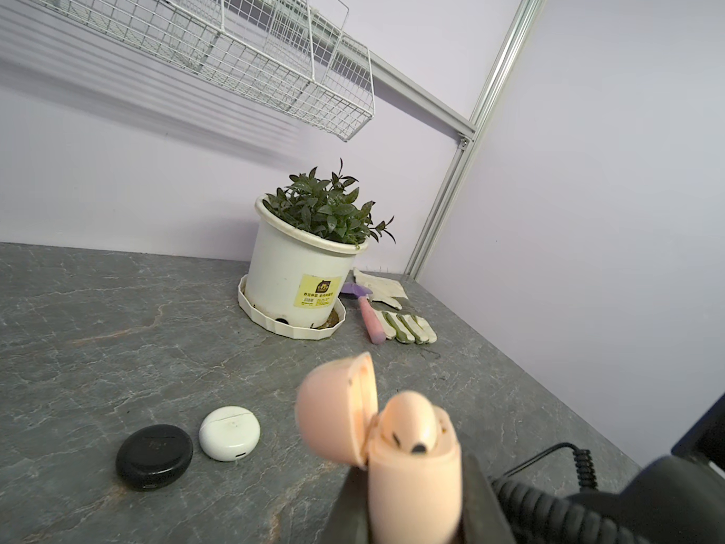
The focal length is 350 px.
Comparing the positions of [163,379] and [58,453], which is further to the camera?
[163,379]

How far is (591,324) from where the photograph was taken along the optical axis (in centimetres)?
68.2

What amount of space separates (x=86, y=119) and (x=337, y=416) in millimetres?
603

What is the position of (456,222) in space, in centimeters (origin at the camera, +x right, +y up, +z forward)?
(26.0, 12.7, 94.4)

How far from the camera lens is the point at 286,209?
0.51 metres

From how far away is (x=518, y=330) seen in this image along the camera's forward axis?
0.79 meters

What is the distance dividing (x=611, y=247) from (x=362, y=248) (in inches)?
20.69

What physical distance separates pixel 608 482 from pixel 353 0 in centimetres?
82.2

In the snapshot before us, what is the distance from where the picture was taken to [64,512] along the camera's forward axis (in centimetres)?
25.5

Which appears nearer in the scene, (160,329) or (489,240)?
(160,329)

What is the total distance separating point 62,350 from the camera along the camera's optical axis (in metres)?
0.37

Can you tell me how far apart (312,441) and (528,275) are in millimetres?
807

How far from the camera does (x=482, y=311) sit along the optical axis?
85.9 centimetres

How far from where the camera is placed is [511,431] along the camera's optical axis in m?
0.51

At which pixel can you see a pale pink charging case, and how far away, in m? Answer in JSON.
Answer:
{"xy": [414, 491], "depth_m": 0.067}

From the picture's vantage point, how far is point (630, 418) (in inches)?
24.45

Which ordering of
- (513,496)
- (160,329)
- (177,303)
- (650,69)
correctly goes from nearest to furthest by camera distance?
(513,496) < (160,329) < (177,303) < (650,69)

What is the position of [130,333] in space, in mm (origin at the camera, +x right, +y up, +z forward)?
(-247, -63, 417)
